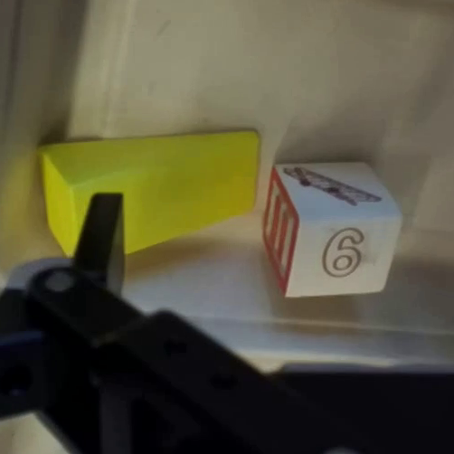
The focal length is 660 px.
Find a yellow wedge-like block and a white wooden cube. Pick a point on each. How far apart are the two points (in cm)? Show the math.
Yellow wedge-like block: at (180, 181), depth ≈ 19.1 cm
White wooden cube: at (338, 232), depth ≈ 18.3 cm
Gap in the image plane ≈ 4.6 cm
Depth gap = 19.1 − 18.3 = 0.8 cm
Straight-line distance = √(gap in the image plane² + depth gap²) = √(4.6² + 0.8²) = 4.7 cm
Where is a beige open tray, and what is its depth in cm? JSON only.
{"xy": [316, 52], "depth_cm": 19.3}
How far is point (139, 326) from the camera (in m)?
0.097
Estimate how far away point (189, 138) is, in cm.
19.5
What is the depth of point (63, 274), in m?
0.118
